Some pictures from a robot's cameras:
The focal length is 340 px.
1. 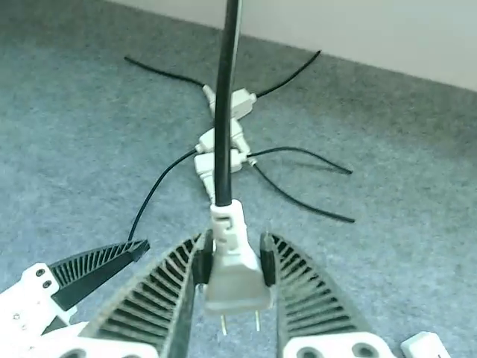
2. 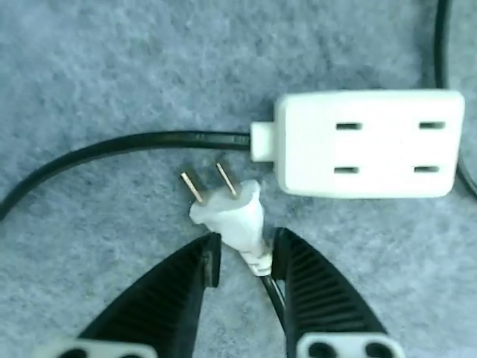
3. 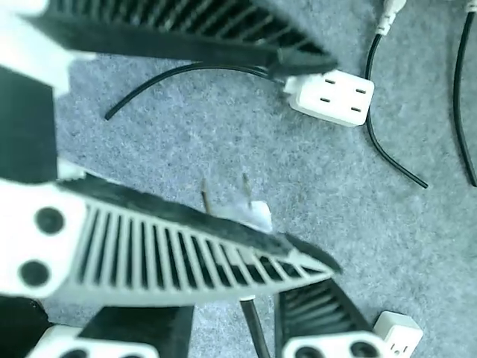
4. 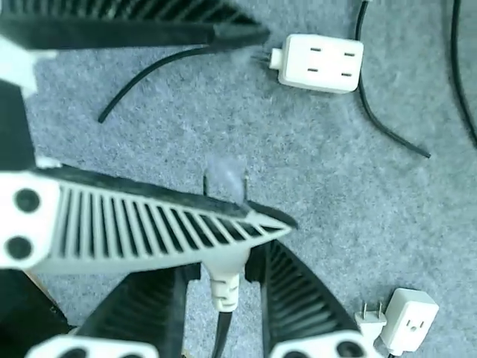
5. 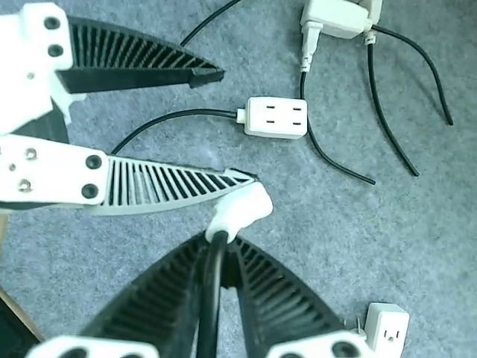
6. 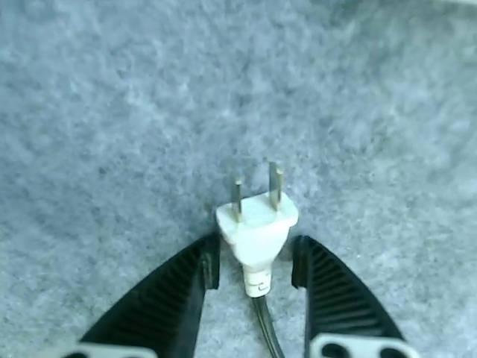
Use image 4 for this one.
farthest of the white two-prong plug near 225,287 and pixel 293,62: Pixel 293,62
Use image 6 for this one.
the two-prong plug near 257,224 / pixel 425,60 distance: 7 cm
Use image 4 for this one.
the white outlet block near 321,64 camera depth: 21 cm
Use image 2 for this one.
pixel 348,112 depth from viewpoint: 9 cm
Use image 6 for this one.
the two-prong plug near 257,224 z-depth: 10 cm
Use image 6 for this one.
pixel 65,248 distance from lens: 12 cm
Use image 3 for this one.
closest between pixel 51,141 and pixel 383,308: Pixel 51,141
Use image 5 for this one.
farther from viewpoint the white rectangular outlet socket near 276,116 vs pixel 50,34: The white rectangular outlet socket near 276,116
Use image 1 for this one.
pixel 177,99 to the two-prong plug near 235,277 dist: 37 cm
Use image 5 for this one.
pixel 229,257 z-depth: 11 cm
